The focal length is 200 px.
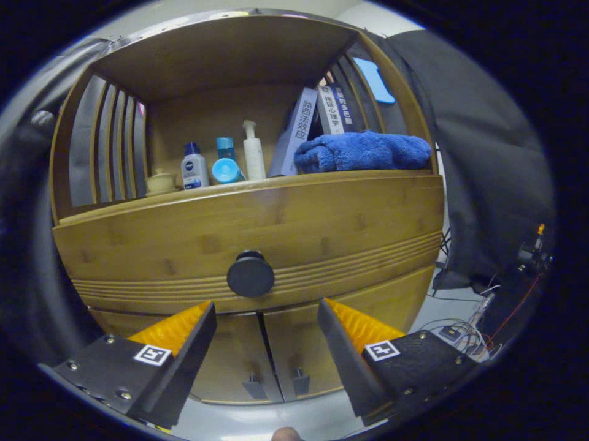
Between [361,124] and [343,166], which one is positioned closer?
[343,166]

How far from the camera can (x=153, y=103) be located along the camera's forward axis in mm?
403

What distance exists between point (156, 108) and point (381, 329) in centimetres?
76.2

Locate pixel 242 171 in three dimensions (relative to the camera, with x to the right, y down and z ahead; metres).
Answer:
(-0.150, -0.170, 0.566)

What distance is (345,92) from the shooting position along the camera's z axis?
1.292 ft

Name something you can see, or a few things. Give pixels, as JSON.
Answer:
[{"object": "drawer knob", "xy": [251, 274]}]

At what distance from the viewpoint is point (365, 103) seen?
387 mm

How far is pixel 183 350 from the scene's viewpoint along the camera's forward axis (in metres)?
0.066

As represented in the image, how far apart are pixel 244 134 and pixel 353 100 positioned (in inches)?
13.33

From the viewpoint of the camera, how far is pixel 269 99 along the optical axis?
0.534m

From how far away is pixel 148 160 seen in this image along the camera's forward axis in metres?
0.429

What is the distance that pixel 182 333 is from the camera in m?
0.083

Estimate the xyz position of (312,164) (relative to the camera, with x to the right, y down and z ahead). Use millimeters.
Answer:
(29, -97, 294)

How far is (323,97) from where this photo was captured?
414 mm

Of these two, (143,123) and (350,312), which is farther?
(143,123)

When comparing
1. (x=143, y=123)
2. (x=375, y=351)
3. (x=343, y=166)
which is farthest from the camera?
(x=143, y=123)

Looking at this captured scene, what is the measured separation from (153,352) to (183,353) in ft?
0.053

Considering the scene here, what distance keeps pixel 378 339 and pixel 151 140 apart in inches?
27.34
